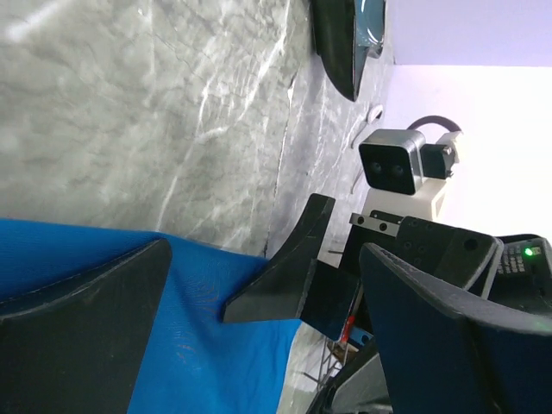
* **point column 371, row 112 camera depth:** 59.3cm
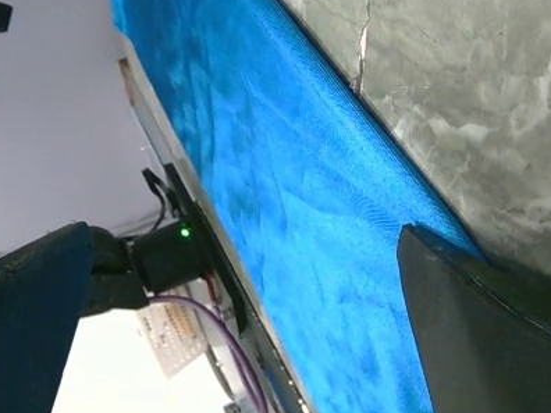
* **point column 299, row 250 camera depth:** 24.8cm
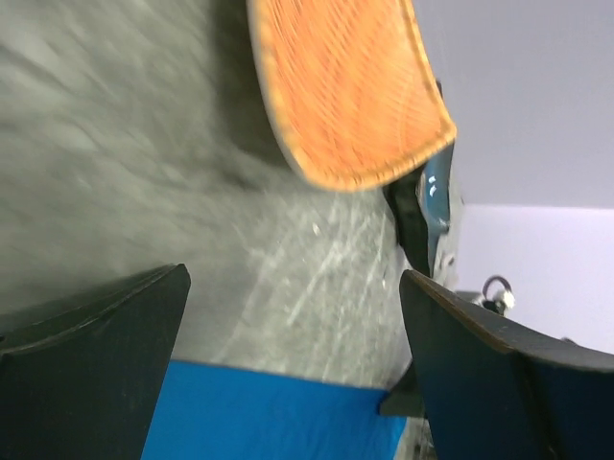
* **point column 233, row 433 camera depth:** 19.0cm
